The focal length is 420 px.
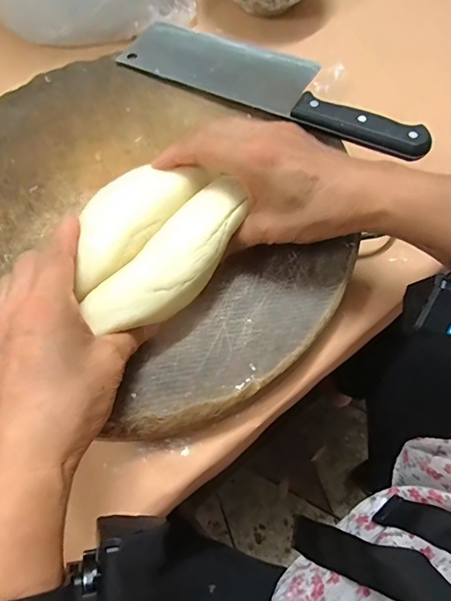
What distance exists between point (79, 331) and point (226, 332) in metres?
0.103

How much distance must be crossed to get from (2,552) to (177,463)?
13.2 cm

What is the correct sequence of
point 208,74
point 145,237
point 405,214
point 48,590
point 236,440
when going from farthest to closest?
1. point 208,74
2. point 236,440
3. point 145,237
4. point 405,214
5. point 48,590

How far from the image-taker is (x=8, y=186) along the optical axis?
1.142ft

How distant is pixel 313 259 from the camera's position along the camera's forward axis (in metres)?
0.308

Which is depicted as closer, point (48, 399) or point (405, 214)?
point (48, 399)

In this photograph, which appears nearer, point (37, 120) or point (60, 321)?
point (60, 321)

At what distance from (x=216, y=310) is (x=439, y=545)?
0.221m

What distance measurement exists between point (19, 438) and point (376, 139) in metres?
0.317

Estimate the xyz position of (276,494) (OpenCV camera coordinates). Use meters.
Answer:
(0.111, 0.425, 0.914)

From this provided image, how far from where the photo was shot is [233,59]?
0.389 m

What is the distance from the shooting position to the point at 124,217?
0.867 ft

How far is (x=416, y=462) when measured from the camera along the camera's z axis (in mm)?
390

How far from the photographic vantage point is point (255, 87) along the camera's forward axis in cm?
37.1

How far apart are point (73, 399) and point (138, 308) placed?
6.7 cm

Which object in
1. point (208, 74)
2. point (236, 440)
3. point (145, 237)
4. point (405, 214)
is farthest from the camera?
point (208, 74)

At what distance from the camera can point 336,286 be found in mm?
296

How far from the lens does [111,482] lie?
28.6 centimetres

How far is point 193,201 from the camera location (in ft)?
0.891

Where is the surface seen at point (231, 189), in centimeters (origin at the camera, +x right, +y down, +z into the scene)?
(0.4, -7.1, 26.6)

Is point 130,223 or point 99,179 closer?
point 130,223

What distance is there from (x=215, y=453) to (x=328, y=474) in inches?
29.02

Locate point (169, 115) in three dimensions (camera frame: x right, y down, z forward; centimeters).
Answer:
(-4.9, -16.4, 36.9)
